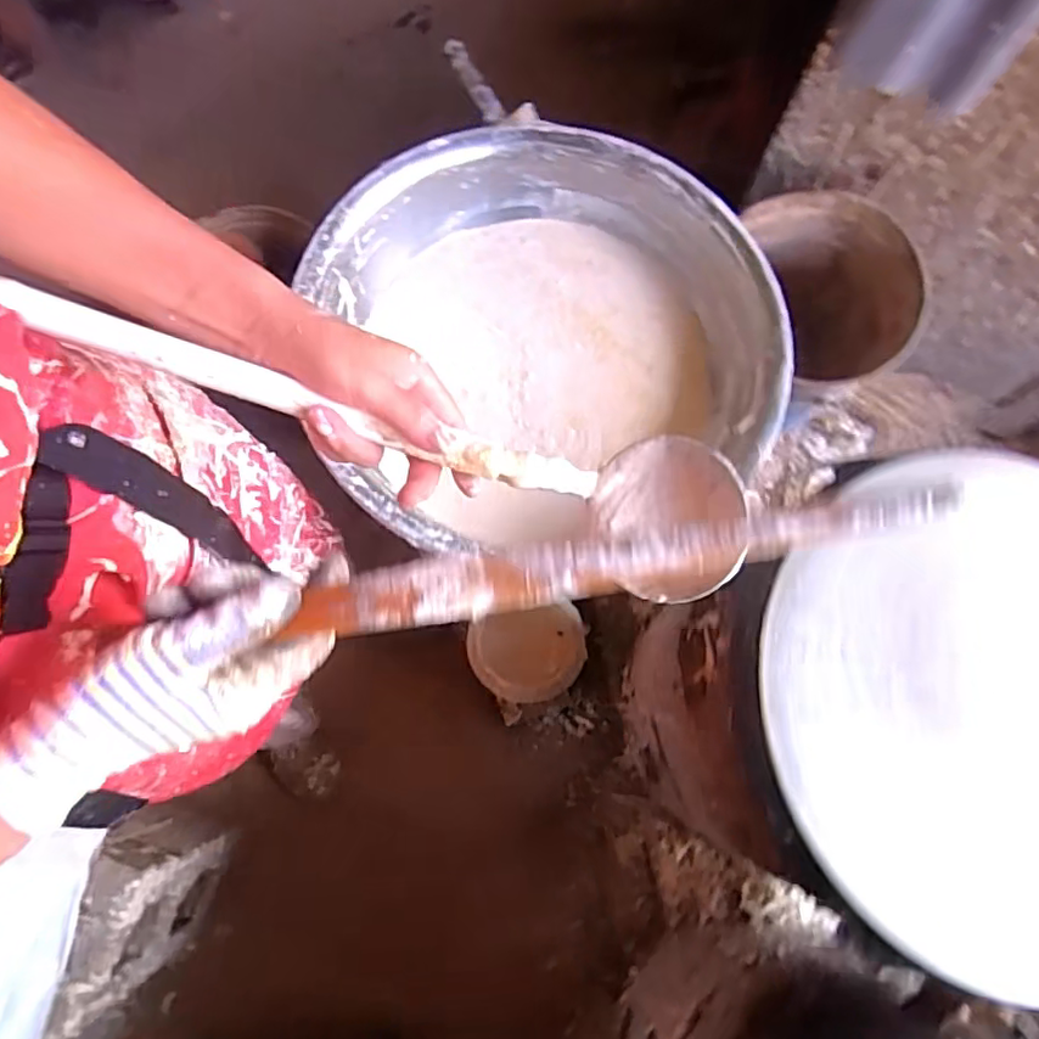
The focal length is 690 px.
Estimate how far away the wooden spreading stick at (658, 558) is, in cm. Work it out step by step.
Endpoints: (299, 601), (957, 506)
Real size ≈ 31.4 cm
Size in pixels = √((957 − 299)² + (601 − 506)²) = 665 px
Depth = focal length × real size ÷ size in pixels = 690 × 31.4 ÷ 665 = 32.6 cm
